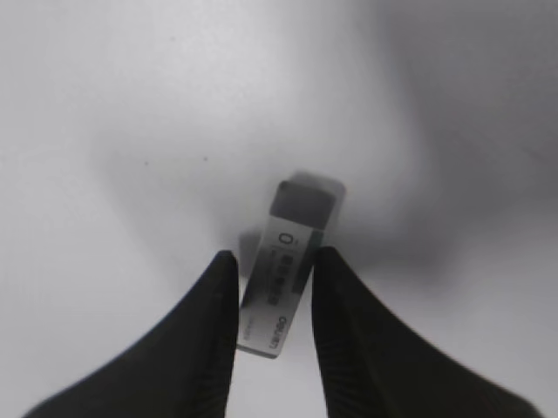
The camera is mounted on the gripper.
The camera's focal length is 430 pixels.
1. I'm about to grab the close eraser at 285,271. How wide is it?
roughly 15 millimetres
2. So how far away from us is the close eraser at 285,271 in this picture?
Maybe 115 millimetres.
